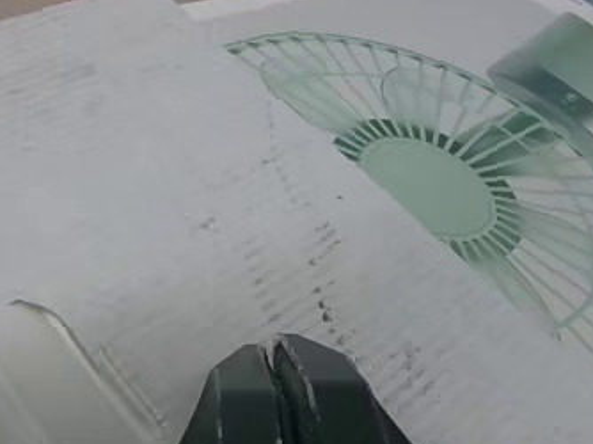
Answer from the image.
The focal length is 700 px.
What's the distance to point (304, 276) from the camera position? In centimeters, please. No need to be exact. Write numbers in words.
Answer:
Twelve centimetres
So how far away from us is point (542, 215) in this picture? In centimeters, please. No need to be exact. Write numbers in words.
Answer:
Fifteen centimetres
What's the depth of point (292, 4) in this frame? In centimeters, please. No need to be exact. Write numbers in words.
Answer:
Nineteen centimetres
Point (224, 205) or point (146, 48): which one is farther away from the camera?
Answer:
Point (146, 48)
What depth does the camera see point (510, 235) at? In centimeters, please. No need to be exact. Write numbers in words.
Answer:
Fourteen centimetres
